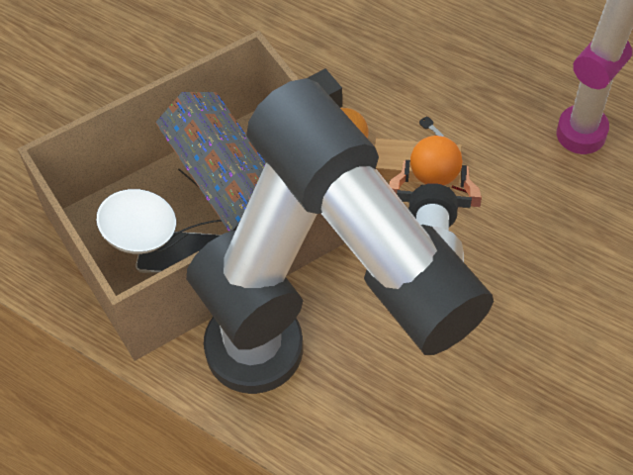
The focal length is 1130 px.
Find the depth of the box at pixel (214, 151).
1.54 m
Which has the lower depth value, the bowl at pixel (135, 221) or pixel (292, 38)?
The bowl at pixel (135, 221)
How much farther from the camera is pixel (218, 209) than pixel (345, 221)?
0.26 m
